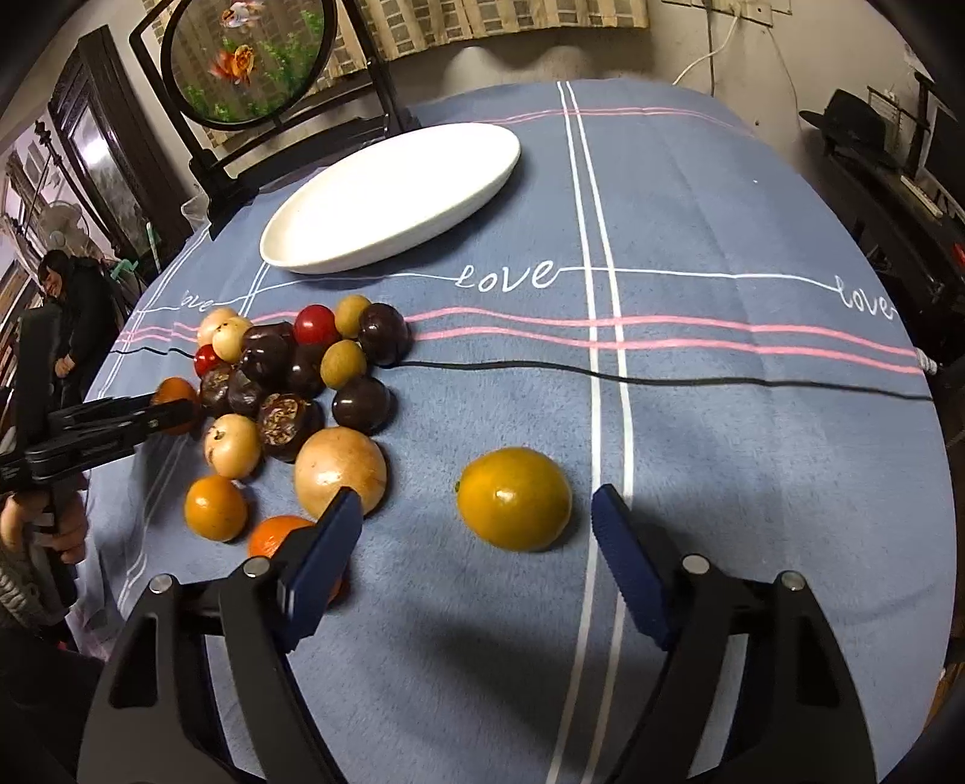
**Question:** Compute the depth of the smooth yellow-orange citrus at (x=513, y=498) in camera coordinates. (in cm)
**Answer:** Approximately 11.8 centimeters

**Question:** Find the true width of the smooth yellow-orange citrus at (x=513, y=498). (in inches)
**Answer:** Approximately 1.6 inches

